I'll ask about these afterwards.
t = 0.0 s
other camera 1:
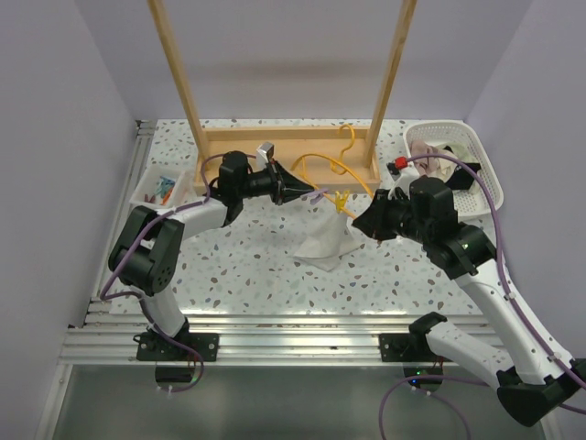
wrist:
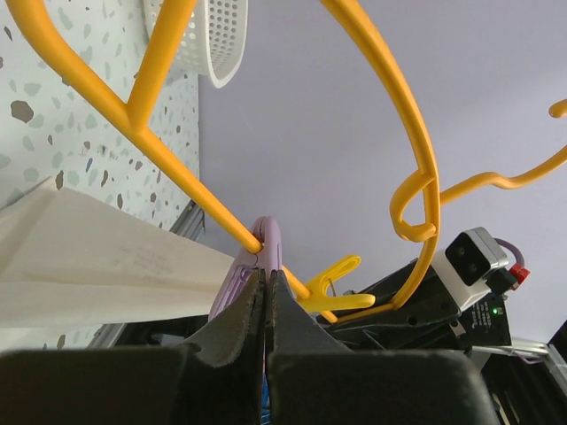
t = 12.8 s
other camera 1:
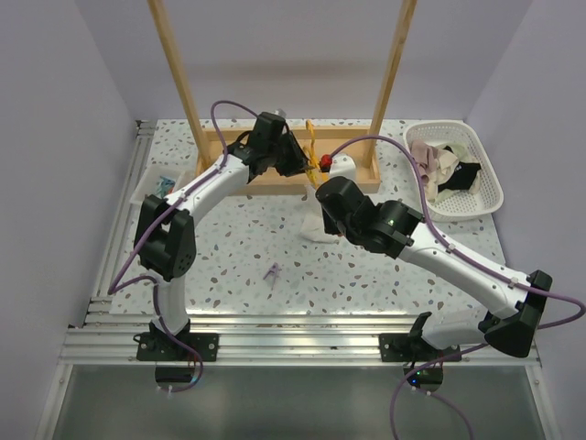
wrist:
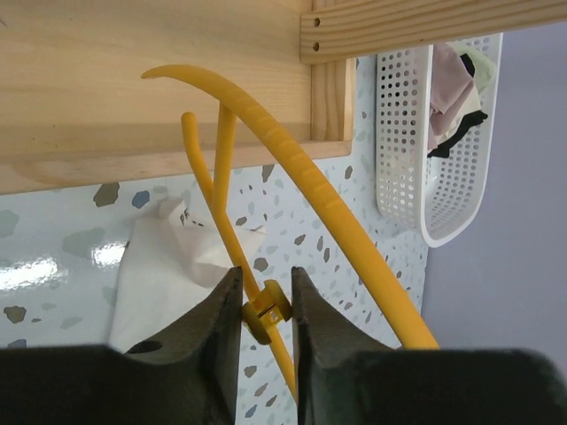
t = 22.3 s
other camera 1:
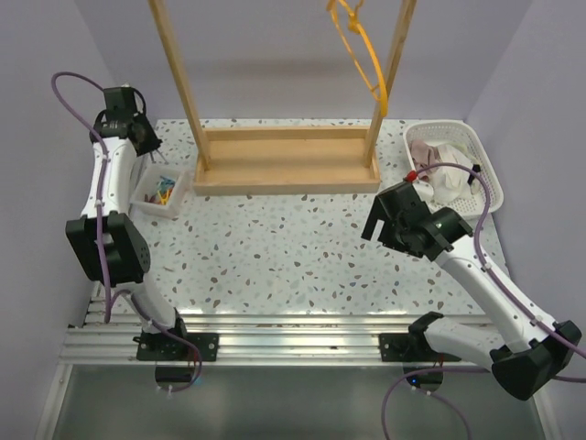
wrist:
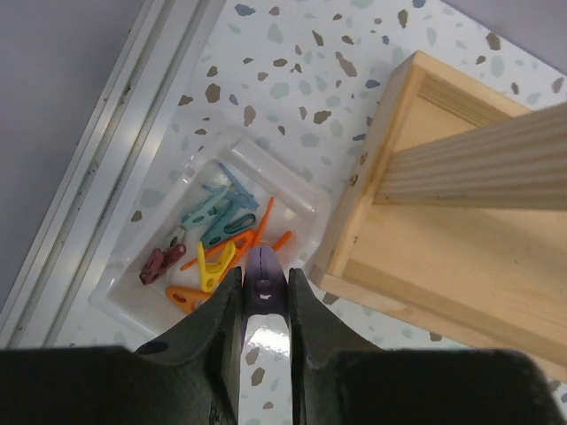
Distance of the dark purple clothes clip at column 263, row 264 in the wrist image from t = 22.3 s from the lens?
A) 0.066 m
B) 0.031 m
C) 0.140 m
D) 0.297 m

C

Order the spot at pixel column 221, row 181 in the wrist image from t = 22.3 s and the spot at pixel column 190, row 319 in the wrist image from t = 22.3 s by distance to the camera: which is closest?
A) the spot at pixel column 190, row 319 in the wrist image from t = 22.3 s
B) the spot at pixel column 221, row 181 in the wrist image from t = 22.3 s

A

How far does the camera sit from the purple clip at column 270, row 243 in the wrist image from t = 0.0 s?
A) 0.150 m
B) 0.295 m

A

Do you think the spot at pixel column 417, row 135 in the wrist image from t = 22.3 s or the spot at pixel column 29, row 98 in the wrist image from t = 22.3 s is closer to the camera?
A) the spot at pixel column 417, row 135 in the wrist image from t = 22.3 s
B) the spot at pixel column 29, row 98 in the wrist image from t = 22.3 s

B

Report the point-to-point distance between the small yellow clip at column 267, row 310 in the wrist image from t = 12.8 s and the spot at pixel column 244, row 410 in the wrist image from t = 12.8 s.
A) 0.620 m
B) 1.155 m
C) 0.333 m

C

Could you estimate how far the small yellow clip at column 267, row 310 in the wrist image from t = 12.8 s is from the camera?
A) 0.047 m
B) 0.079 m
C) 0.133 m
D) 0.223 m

C

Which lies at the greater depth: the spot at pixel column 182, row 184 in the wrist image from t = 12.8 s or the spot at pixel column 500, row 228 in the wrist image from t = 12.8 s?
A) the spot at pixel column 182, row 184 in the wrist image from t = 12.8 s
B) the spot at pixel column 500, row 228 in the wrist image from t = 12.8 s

B

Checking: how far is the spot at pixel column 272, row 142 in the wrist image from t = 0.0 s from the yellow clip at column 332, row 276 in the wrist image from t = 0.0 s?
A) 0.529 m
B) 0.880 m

A

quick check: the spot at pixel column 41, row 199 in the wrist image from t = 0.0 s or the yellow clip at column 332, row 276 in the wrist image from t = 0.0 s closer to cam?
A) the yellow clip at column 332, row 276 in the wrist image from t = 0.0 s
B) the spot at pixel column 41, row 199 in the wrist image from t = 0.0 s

A

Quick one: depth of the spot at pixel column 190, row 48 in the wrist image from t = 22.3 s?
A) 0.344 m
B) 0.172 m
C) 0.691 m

A

